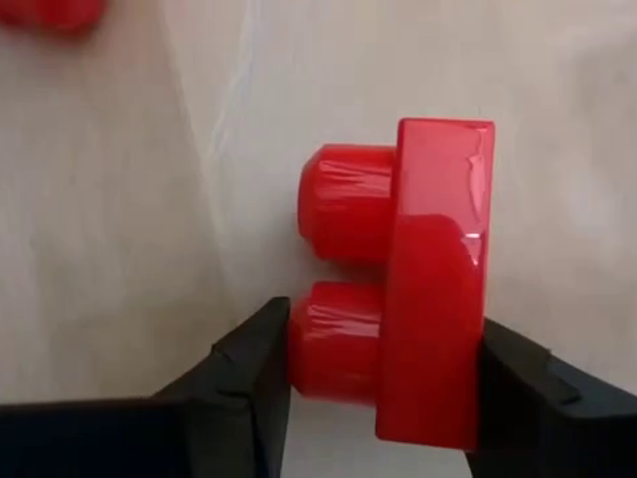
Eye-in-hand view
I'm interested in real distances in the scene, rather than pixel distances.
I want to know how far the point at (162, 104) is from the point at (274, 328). 7.6 centimetres
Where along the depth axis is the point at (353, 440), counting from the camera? 11.5 centimetres
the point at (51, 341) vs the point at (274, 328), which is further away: the point at (51, 341)
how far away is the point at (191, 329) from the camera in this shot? 11.7 centimetres
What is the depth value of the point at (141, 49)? 12.3 centimetres
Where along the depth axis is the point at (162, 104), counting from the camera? 12.2 centimetres
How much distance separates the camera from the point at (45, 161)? 12.0 centimetres
